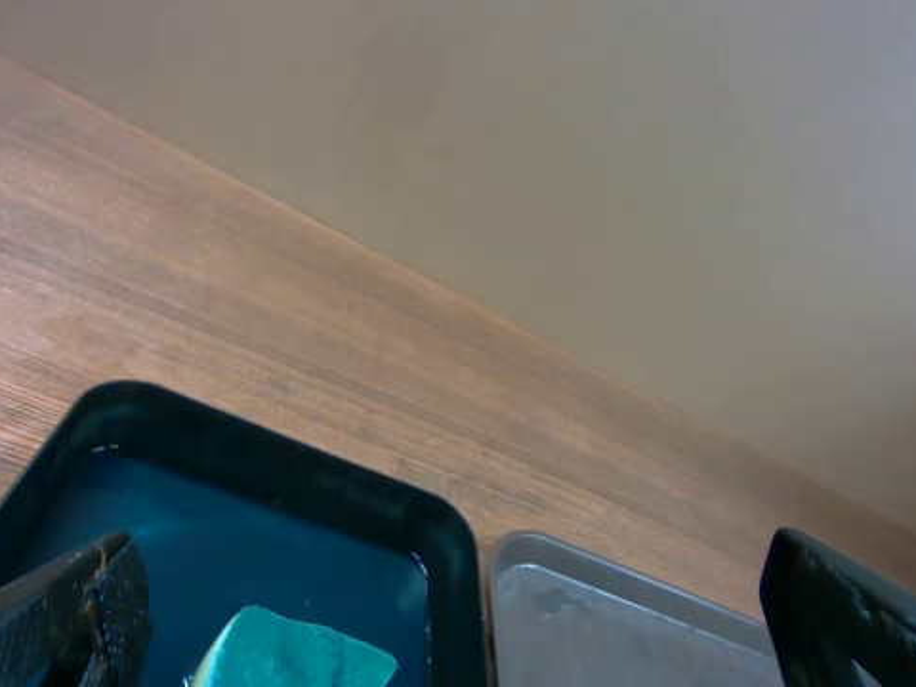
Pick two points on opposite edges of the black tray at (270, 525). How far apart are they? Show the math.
Physical span ≈ 18.9 cm
Opposite edges: (1, 504), (480, 602)
Span in the image = √((480 - 1)² + (602 - 504)²) = 489 px
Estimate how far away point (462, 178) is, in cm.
57.1
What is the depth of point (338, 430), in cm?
37.7
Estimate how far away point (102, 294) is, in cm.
35.7
